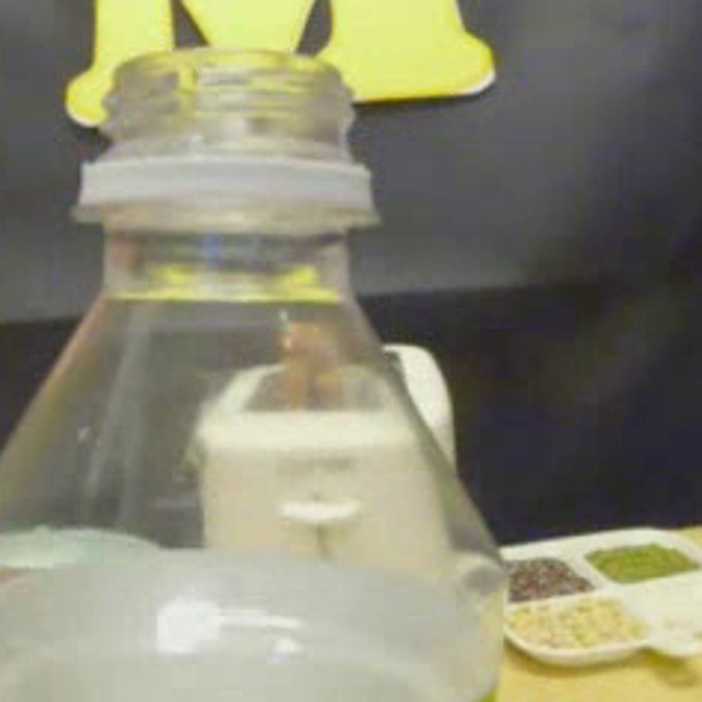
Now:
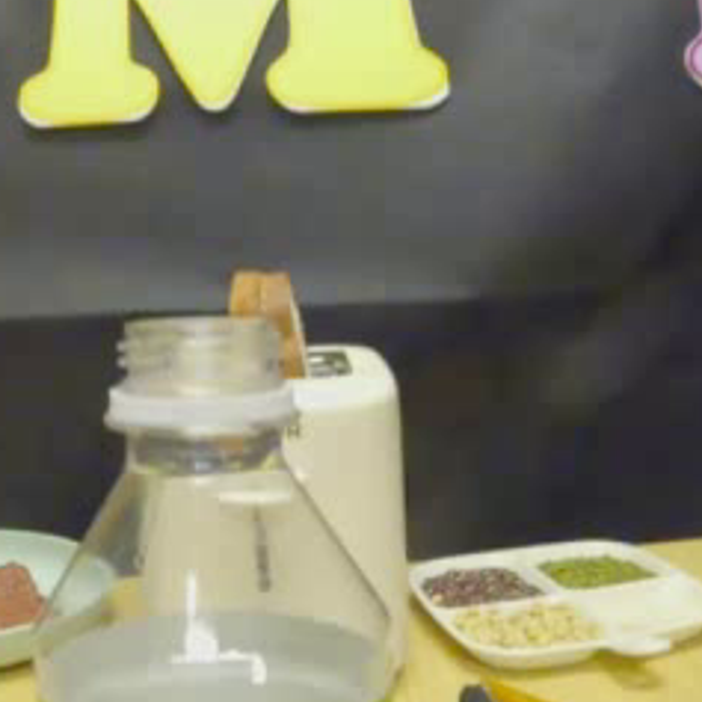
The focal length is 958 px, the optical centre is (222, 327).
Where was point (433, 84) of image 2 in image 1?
[479, 69]
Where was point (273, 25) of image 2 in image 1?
[316, 14]
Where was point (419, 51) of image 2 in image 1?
[463, 36]
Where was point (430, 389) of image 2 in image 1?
[482, 383]
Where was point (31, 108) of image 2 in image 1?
[78, 106]
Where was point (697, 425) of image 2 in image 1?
out of view
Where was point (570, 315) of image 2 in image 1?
[620, 300]
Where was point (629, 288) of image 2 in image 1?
[678, 272]
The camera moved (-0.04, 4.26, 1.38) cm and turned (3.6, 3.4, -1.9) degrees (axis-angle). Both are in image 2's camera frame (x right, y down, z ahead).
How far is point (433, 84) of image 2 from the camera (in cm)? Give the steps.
Same point in image 1: (479, 69)
Lens distortion: too large to triangulate
Depth: about 72.7 cm
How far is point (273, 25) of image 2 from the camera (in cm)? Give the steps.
Same point in image 1: (316, 14)
Lens distortion: too large to triangulate
Depth: about 74.0 cm
